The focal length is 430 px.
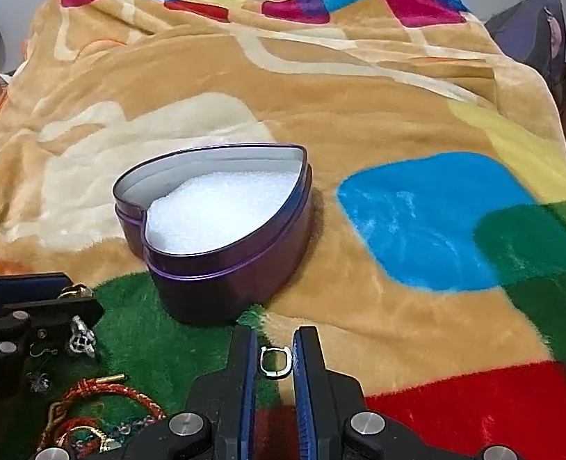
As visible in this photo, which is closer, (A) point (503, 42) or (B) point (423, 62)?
(B) point (423, 62)

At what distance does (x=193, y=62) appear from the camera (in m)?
0.342

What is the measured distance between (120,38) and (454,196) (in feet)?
1.816

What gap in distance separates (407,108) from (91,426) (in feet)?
0.888

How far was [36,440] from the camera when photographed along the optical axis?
13.7 centimetres

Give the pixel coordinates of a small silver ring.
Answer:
(274, 360)

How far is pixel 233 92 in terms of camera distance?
31.8 cm

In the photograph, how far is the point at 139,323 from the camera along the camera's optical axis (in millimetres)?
181

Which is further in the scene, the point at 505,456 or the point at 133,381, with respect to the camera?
the point at 133,381

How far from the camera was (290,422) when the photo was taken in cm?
13.8

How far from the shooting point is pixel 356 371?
5.74 inches

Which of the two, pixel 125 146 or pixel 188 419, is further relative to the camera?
pixel 125 146

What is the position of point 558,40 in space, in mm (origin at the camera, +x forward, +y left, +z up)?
(1033, -857, 585)

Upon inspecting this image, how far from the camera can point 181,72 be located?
33.6 centimetres

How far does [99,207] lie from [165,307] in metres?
0.107

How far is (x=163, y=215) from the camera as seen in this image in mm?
188

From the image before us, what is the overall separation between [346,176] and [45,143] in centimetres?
25.8

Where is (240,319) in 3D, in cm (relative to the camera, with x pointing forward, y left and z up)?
(17.4, 1.8, -3.7)
